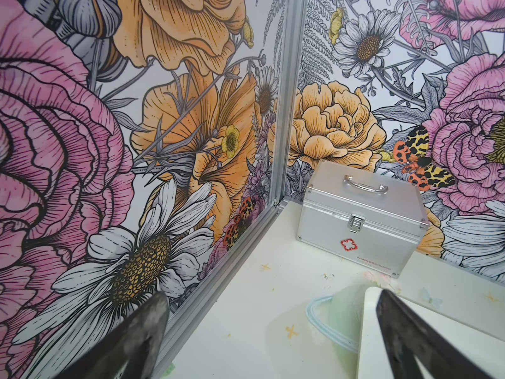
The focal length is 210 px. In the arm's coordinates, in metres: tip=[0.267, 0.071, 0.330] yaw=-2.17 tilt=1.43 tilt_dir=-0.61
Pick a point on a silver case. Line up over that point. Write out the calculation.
Silver case: pixel (388, 238)
Going straight down, the gripper lands: below the image
Gap right in the image ≈ 0.257 m
Gap up in the image ≈ 0.262 m
Image right, in the arm's axes = (cos(yaw), sin(yaw)) = (cos(-2.17), sin(-2.17)) = (-0.564, -0.826)
Image up, in the arm's axes = (-sin(yaw), cos(yaw)) = (0.826, -0.564)
Move = gap right × image right + gap up × image up = 0.257 × (-0.564, -0.826) + 0.262 × (0.826, -0.564) = (0.071, -0.360) m
Goal = tip + move = (0.267, 0.071) + (0.071, -0.360) = (0.338, -0.289) m
Distance to move = √(0.071² + (-0.360)²) = 0.367 m
Already lined up (within 0.02 m)? 0.367 ≥ 0.02, so no
